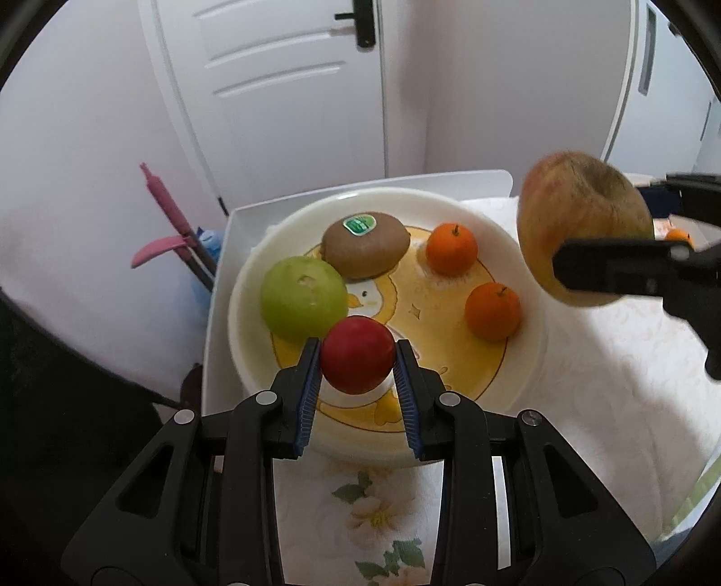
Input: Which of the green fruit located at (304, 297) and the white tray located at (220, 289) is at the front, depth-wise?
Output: The green fruit
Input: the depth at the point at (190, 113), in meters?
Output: ~0.758 m
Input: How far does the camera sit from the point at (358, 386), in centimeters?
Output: ~10.3 cm
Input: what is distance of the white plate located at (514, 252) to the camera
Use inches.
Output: ~6.9 in
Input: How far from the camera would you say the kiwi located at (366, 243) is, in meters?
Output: ~0.176 m
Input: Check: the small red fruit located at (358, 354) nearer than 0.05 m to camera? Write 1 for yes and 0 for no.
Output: 0
